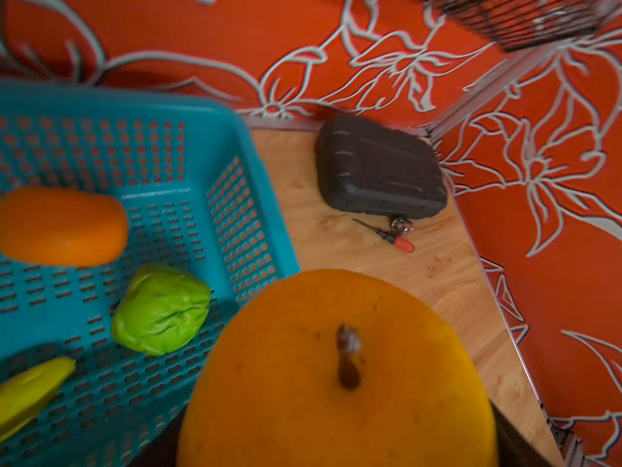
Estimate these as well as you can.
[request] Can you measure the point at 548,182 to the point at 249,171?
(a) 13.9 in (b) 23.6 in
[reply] b
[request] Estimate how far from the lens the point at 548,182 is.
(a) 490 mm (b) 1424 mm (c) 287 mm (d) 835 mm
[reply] a
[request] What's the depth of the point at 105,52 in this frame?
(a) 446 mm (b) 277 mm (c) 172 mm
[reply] b
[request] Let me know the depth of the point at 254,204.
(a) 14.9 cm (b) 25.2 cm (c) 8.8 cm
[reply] b
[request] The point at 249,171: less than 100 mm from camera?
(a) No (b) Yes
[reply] a
